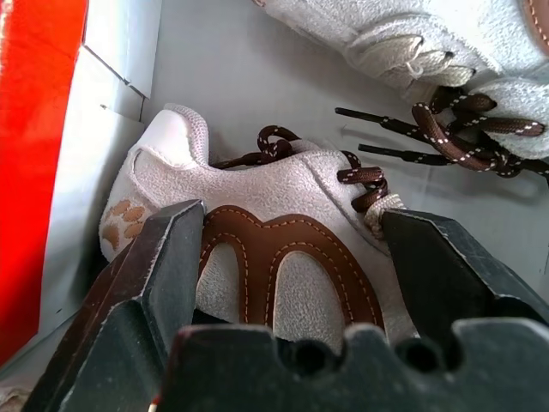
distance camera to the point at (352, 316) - 91 mm
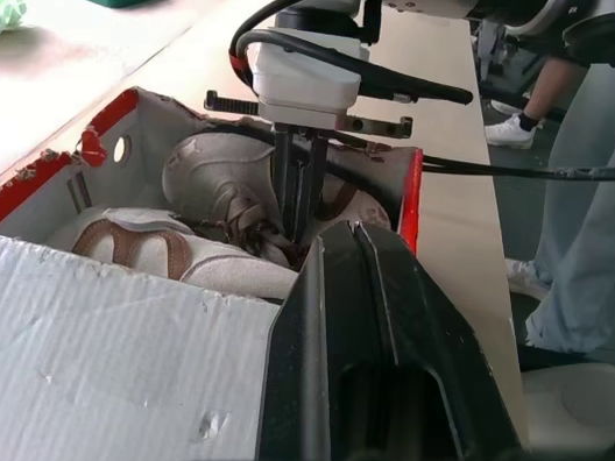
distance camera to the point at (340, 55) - 196 mm
